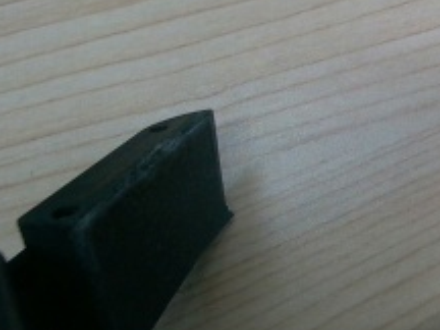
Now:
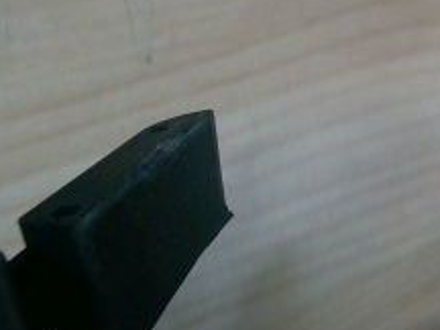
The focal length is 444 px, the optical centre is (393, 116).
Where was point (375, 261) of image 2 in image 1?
out of view
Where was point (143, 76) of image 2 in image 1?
out of view
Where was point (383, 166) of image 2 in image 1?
out of view
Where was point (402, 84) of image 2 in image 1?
out of view
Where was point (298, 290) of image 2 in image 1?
[408, 122]
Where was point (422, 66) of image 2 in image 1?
out of view
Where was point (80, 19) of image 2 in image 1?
out of view
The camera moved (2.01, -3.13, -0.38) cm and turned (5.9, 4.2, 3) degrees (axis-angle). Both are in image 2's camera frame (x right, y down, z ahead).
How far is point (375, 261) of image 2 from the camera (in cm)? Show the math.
In image 1: out of view, so can't triangulate
Depth by eye ≈ 11.6 cm
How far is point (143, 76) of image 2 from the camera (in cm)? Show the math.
In image 1: out of view, so can't triangulate
Depth by eye ≈ 14.1 cm
